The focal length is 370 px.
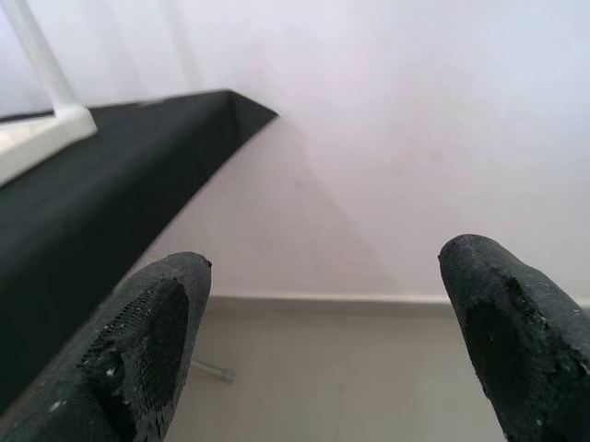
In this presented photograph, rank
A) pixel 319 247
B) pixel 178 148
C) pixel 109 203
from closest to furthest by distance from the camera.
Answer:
pixel 109 203 < pixel 178 148 < pixel 319 247

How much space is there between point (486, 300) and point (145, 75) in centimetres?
80.8

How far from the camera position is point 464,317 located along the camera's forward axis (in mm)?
86

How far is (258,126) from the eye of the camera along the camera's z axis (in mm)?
717

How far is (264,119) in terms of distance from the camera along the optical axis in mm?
716

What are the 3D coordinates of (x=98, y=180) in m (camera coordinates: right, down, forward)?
(-0.233, -0.044, 0.440)

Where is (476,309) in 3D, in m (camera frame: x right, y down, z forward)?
(0.039, 0.020, 0.080)

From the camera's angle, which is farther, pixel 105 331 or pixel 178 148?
pixel 178 148

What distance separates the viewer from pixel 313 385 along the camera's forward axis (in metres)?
0.874

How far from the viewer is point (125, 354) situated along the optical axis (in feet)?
0.202

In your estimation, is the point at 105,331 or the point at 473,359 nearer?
the point at 105,331

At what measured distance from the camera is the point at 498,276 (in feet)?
0.242

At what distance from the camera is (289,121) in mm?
733

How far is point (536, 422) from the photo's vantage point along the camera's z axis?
0.211 ft

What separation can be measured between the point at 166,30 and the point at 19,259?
50.7cm

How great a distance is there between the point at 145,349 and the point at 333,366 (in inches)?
35.61

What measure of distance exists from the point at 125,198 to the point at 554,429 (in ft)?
1.564

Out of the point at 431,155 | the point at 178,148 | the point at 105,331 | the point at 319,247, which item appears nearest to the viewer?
the point at 105,331

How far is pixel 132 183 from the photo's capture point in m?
0.473

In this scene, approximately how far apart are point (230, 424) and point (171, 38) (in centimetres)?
81.6

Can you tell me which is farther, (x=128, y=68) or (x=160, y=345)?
(x=128, y=68)

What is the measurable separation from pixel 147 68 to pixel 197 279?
76.5 cm

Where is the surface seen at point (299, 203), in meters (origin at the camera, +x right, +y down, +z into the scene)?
(0.009, -0.032, 0.844)
